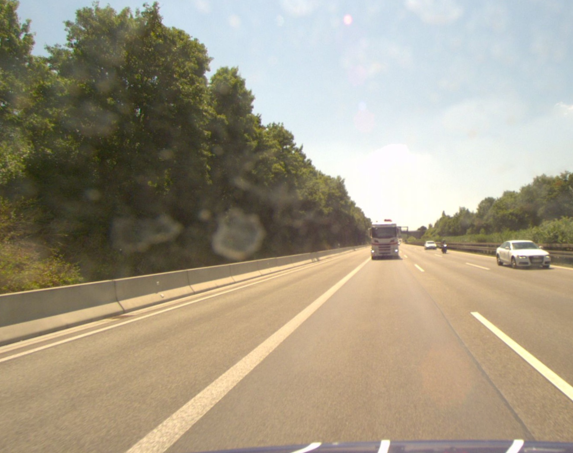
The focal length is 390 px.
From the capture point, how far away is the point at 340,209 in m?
74.3

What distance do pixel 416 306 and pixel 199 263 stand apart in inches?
582

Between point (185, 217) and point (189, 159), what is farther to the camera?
point (185, 217)

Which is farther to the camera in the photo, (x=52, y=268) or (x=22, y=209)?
(x=22, y=209)

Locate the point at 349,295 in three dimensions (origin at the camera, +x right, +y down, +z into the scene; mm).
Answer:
(2058, 2169, 12168)

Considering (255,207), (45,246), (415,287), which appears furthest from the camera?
(255,207)

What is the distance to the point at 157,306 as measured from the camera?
1215 centimetres

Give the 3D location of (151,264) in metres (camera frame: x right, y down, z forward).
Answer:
(-5.49, 1.70, 19.07)

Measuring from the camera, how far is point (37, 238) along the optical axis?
15.5 metres

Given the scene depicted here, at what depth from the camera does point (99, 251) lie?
17.2 m

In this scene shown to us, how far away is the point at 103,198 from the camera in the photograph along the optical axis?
60.8ft

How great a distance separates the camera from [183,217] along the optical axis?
26.3m

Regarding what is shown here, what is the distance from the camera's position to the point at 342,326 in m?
7.87

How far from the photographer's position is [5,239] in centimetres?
1491

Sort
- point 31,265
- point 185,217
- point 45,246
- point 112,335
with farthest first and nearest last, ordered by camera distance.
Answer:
point 185,217 > point 45,246 > point 31,265 > point 112,335

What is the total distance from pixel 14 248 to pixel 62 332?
7030 millimetres

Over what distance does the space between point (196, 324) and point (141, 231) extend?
12752mm

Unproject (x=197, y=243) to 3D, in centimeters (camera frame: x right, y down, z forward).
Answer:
(-489, 107, 2569)

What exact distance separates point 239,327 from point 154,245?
42.1ft

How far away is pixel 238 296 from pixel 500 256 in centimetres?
1512

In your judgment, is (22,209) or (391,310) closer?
(391,310)

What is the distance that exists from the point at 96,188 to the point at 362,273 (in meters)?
12.3

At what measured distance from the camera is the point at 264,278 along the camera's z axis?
66.8ft
